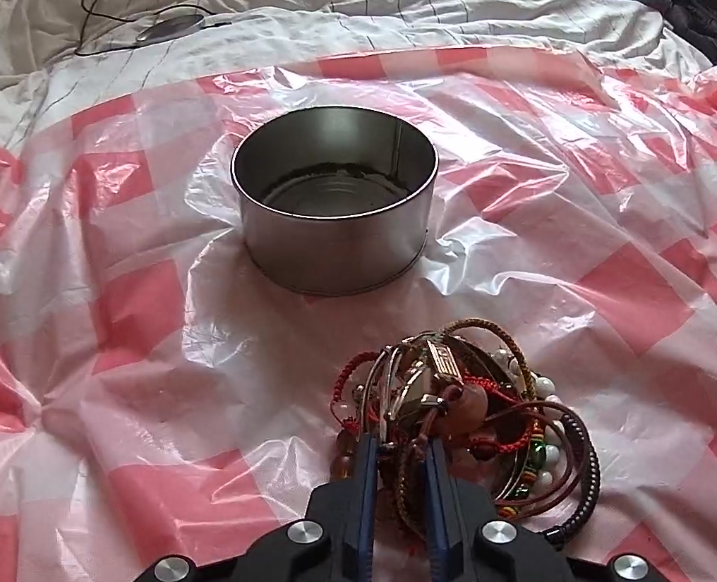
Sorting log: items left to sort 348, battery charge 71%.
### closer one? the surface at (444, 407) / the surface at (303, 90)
The surface at (444, 407)

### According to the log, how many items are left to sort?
There are 348 items left to sort.

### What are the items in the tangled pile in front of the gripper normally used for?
Wearing as jewellery

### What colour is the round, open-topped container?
The round container is silver-grey.

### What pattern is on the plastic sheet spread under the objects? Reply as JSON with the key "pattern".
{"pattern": "checked"}

